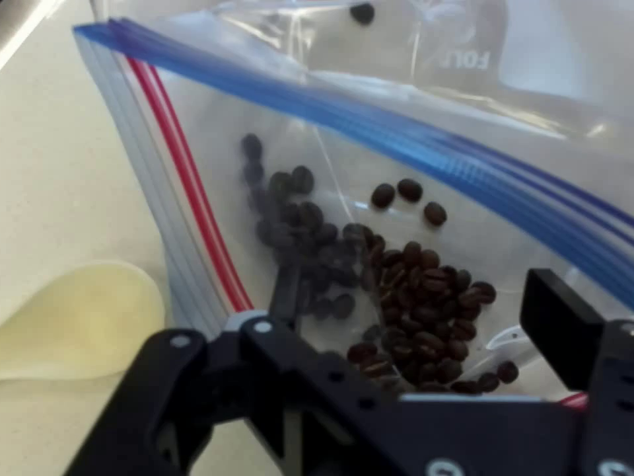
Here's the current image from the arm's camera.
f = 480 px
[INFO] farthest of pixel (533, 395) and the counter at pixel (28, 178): pixel (533, 395)
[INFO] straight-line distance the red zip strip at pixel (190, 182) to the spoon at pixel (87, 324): 5.9 cm
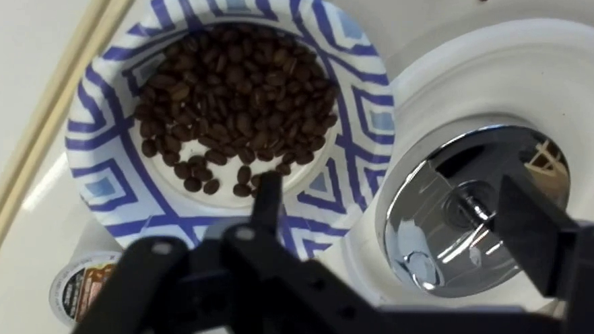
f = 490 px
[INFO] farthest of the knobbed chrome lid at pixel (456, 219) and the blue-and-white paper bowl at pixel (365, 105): the knobbed chrome lid
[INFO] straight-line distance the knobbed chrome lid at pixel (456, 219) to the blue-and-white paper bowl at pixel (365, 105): 12.5 cm
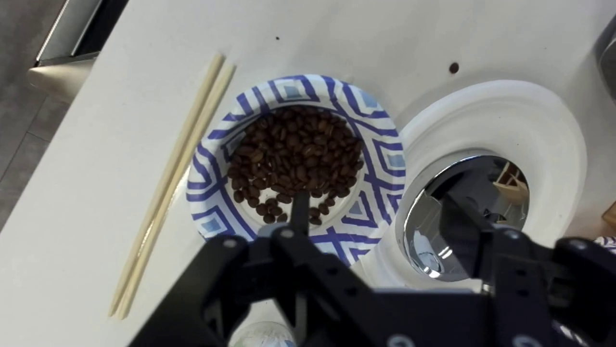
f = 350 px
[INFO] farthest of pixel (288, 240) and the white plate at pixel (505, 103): the white plate at pixel (505, 103)
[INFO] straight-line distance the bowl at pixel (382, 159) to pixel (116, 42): 18.9 cm
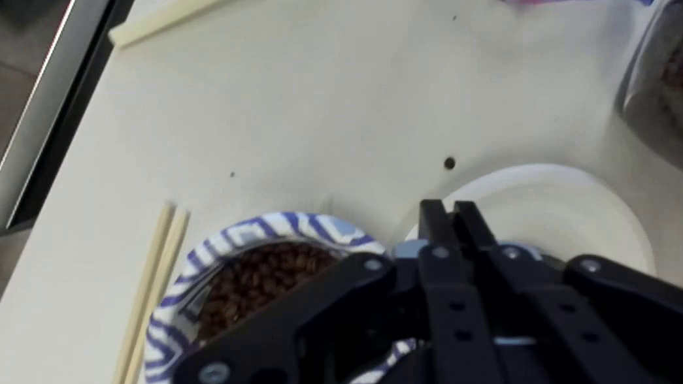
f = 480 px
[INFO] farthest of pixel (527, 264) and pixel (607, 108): pixel (607, 108)
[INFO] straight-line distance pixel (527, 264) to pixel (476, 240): 1.9 cm
